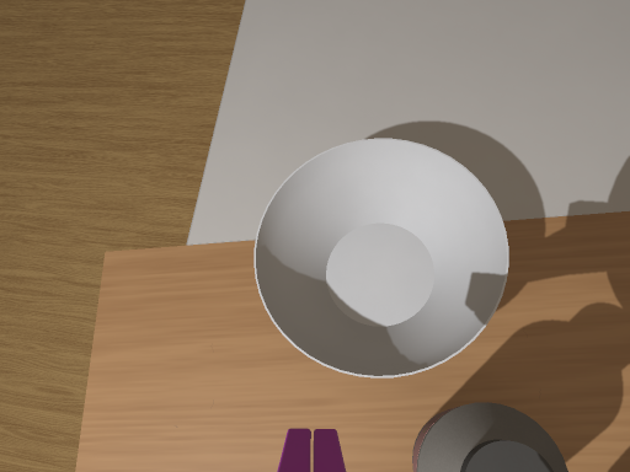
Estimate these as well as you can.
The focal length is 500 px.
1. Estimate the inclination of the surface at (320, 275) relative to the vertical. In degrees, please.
42
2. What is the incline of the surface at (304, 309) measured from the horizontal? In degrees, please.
53
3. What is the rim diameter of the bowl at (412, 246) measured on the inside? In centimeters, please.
13.1
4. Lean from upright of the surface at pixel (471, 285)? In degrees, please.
35
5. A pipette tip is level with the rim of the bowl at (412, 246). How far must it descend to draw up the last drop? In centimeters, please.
4.7
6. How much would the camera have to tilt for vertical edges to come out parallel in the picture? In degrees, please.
68
